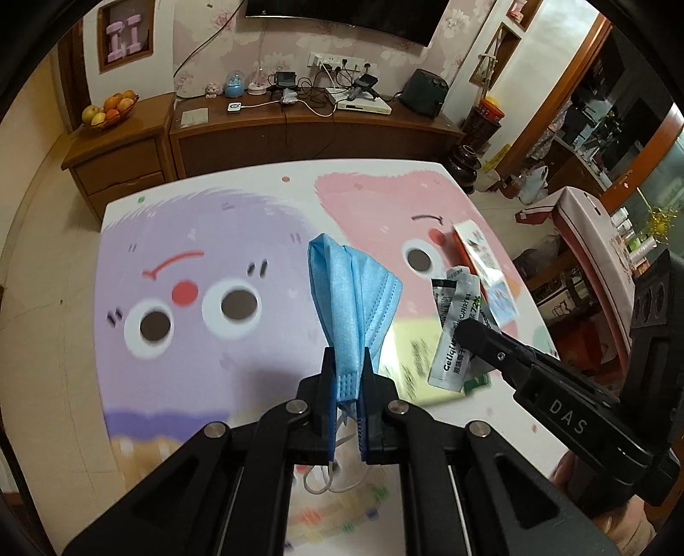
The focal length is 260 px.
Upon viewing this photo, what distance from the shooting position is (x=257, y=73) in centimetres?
97.7

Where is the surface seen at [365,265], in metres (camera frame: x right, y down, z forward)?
(0.013, -0.014, 0.146)

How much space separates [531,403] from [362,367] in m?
0.07

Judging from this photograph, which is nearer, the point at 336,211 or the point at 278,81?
the point at 336,211

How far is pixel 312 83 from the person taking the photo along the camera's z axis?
1157mm

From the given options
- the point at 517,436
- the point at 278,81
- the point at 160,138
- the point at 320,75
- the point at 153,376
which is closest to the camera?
the point at 153,376

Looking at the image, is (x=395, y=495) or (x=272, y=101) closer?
(x=395, y=495)

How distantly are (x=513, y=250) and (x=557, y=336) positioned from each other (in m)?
0.67

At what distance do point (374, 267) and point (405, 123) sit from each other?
146.2cm

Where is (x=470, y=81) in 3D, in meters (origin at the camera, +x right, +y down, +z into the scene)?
(0.942, -1.516, 1.292)

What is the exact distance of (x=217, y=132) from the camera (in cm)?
89.6

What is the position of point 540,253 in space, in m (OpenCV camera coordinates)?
(1.155, -0.210, 1.207)

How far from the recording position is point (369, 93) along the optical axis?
1185 mm

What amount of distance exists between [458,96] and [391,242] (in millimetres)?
1897

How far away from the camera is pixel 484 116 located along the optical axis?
4.341 feet

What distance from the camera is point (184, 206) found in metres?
0.30

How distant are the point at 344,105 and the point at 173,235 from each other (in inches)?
47.45

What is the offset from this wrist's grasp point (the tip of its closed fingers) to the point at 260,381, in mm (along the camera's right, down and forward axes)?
(-79, 55, 109)

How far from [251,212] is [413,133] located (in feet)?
4.60

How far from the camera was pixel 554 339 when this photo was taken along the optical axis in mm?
1252

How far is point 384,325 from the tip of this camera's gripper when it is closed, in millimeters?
28

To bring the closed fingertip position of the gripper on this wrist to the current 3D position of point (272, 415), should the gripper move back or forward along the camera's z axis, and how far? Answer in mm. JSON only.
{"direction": "back", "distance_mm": 61}

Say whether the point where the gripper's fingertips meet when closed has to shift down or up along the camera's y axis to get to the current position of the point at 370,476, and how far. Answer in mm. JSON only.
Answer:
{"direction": "down", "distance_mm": 154}

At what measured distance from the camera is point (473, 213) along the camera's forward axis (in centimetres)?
46.4

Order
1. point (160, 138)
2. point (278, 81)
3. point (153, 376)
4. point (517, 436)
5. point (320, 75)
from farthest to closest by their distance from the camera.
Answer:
point (320, 75), point (278, 81), point (160, 138), point (517, 436), point (153, 376)

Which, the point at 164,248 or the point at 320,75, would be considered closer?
the point at 164,248

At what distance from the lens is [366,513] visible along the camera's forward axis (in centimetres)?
19.8
